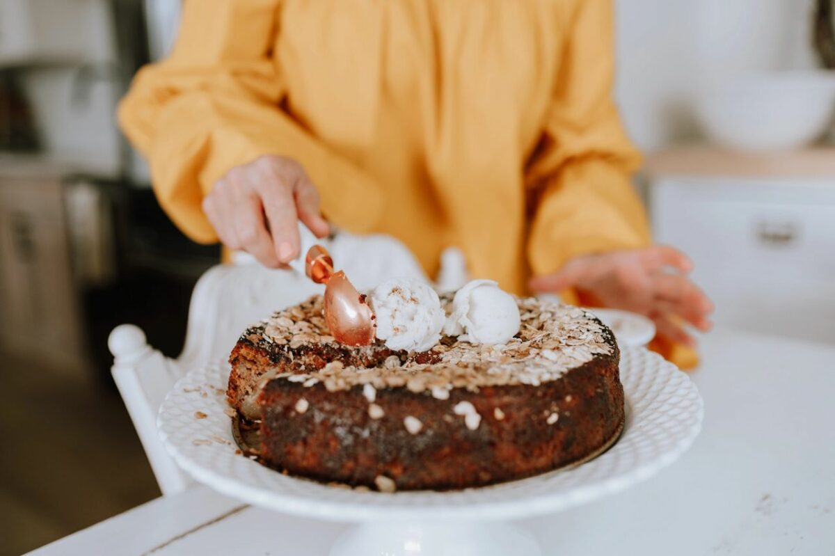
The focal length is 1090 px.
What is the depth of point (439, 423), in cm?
58.6
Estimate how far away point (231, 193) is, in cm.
81.6
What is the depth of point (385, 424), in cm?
58.7
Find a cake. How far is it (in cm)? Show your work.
Location: (427, 399)
Edges: (230, 402), (621, 399)
Apparent span = √((621 - 230)² + (402 - 399)²) = 391 px
Real span ≈ 21.7 cm
Depth = focal length · real span / apparent span = 1090 · 21.7 / 391 = 60.5 cm
